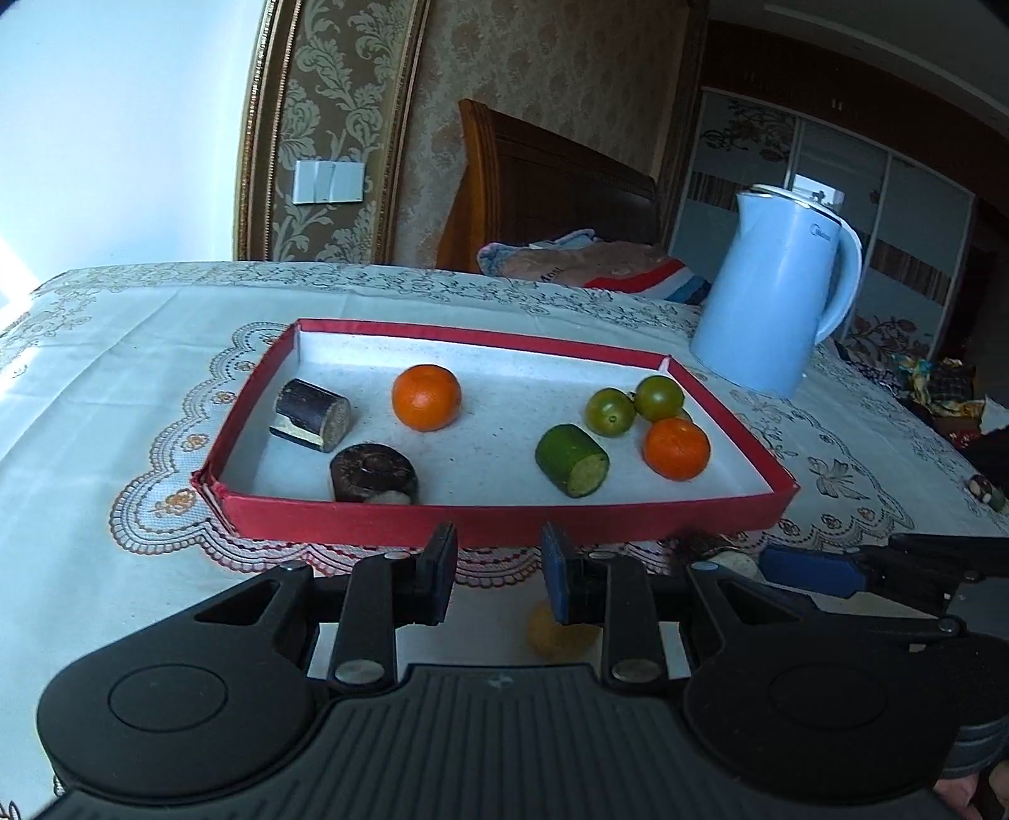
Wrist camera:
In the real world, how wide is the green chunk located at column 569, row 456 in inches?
1.7
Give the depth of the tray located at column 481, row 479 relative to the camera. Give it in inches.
10.2
